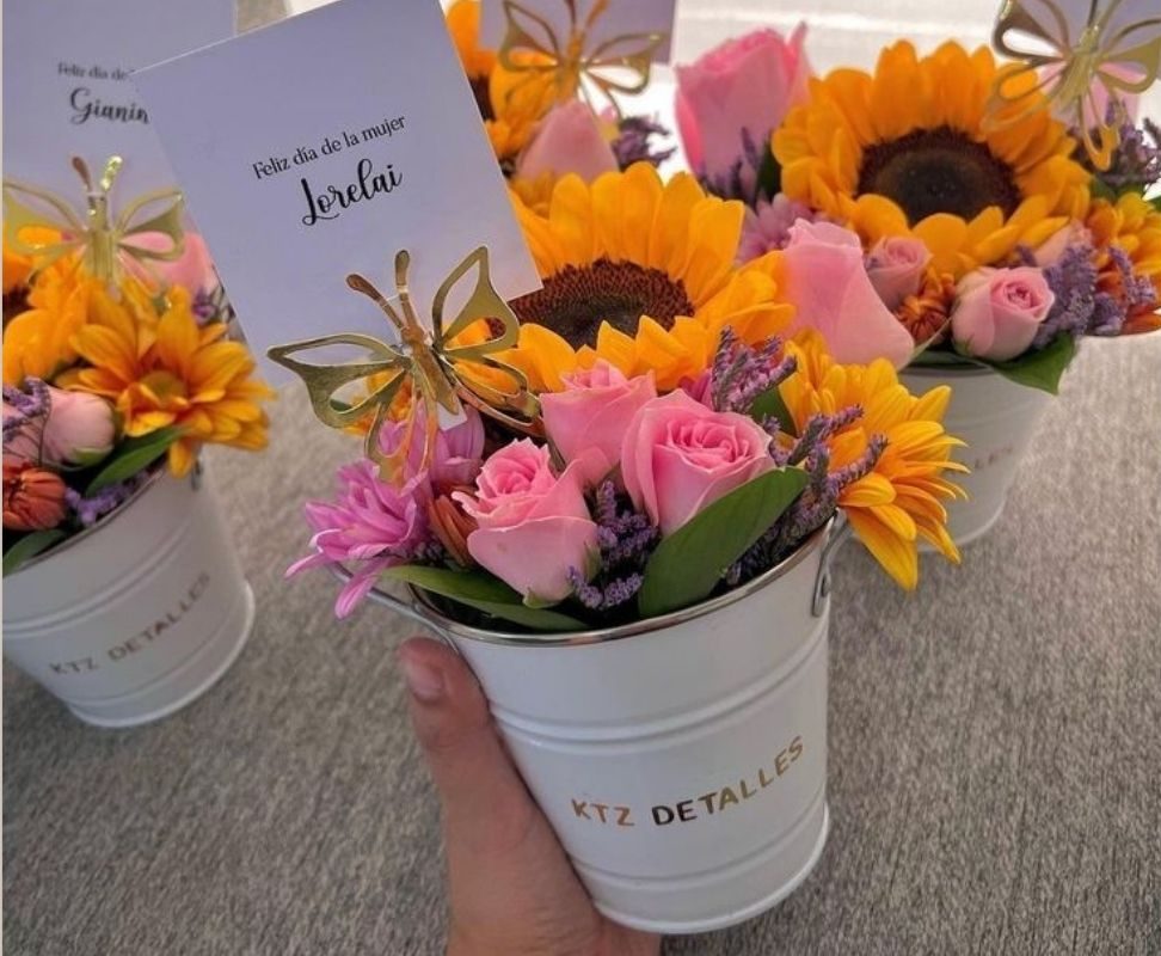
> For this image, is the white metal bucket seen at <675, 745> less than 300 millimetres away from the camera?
no
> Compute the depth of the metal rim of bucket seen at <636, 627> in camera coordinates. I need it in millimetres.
483 millimetres
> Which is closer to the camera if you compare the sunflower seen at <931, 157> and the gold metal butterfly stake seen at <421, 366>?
the gold metal butterfly stake
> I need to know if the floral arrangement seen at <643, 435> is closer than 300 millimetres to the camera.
no
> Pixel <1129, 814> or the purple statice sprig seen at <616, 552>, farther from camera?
pixel <1129, 814>
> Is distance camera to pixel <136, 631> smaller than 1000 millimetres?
yes
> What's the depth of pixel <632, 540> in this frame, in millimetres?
485 millimetres
